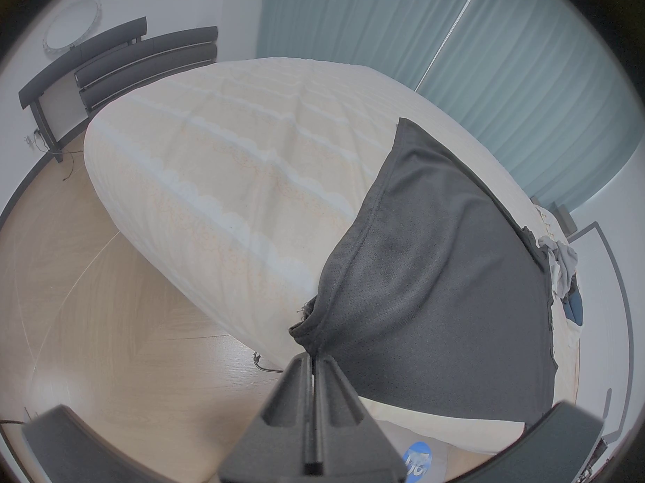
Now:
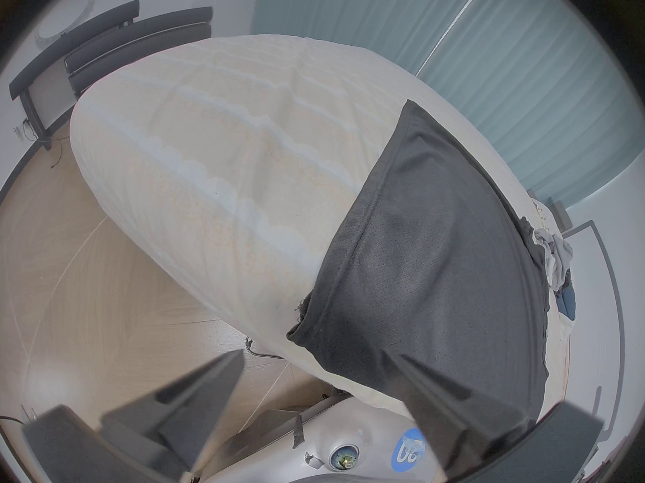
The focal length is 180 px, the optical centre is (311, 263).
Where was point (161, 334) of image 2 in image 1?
[171, 348]
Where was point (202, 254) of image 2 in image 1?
[219, 281]
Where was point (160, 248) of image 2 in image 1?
[179, 272]
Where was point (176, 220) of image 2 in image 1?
[195, 250]
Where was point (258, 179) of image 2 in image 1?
[267, 213]
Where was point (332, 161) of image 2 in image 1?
[334, 192]
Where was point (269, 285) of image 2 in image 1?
[279, 309]
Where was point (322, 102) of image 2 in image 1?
[324, 131]
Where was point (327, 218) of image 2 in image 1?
[330, 248]
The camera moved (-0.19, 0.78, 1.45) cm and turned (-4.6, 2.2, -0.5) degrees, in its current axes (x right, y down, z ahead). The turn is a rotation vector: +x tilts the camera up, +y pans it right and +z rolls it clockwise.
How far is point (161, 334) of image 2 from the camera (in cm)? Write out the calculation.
In image 1: (171, 348)
Lens distortion: too large to triangulate
Estimated depth ≈ 35.1 cm
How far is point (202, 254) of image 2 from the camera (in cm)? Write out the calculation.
In image 1: (219, 281)
Lens distortion: too large to triangulate
Estimated depth ≈ 9.7 cm
